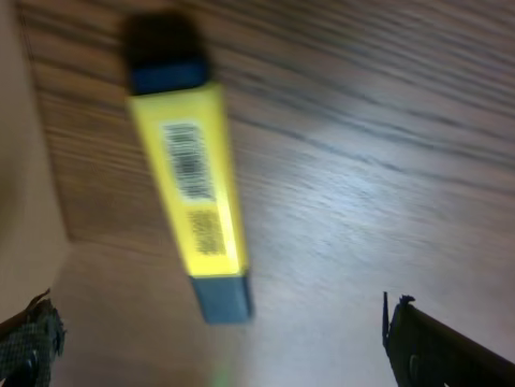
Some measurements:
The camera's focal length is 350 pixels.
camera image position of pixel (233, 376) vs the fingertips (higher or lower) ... Lower.
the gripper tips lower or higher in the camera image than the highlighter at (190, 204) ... Lower.
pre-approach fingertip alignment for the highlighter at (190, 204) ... Left: 1 cm, up: 2 cm.
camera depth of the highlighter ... 12 cm.
